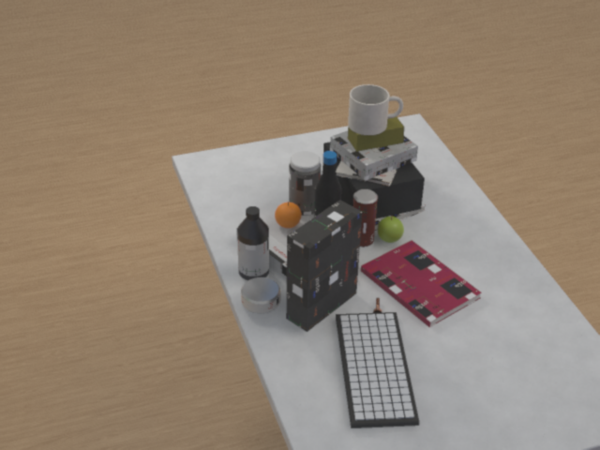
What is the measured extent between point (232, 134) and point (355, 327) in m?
2.02

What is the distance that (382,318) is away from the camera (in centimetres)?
204.2

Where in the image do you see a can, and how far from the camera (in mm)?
[261, 295], 2064 mm

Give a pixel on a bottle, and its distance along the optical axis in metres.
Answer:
(253, 246), 2.089 metres

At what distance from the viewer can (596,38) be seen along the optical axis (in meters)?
4.62

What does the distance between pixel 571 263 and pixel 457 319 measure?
1386 mm

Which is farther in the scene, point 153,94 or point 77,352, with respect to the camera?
point 153,94

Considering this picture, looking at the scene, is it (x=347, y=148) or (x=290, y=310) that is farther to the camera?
(x=347, y=148)

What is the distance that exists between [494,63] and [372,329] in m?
2.69

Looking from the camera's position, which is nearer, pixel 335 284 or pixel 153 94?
pixel 335 284

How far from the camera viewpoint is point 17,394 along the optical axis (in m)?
2.82

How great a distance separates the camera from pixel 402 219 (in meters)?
2.33

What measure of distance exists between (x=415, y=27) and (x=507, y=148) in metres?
1.07

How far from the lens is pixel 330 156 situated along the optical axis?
213.4 cm

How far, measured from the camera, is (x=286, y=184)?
8.012 ft

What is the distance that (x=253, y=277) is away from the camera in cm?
214.4

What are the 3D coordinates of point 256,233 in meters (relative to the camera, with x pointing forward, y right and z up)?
(2.078, -0.093, -0.019)

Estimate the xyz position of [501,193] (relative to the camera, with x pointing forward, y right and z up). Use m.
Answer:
(3.631, 0.752, 0.117)

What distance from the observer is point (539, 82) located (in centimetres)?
428.3
